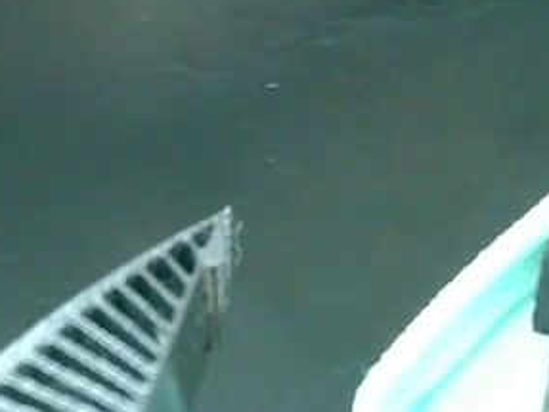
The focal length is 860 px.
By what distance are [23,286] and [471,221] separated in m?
0.172

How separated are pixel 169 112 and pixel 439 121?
96 mm

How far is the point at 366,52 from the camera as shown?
27.8cm

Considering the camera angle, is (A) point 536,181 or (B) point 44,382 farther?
(A) point 536,181

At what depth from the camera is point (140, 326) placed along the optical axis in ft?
0.386

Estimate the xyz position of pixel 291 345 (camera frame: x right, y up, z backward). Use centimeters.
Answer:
(0.6, -4.8, -30.3)

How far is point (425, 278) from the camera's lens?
28.1cm

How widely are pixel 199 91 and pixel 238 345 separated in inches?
3.56

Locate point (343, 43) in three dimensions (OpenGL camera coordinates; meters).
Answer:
(0.023, 0.053, -0.280)

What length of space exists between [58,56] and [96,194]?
0.053 metres

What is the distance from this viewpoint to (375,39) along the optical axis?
0.276 m

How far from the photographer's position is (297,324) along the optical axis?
0.301 meters

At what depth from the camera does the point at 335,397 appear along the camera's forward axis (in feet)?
0.978

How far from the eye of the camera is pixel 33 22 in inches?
12.61

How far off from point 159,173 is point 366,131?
0.078 meters

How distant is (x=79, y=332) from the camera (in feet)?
0.363

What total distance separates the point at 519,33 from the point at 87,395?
0.656 ft

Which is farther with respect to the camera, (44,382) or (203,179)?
(203,179)

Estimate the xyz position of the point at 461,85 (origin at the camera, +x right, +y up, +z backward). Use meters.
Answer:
(0.059, 0.038, -0.268)

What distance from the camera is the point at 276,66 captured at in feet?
0.950
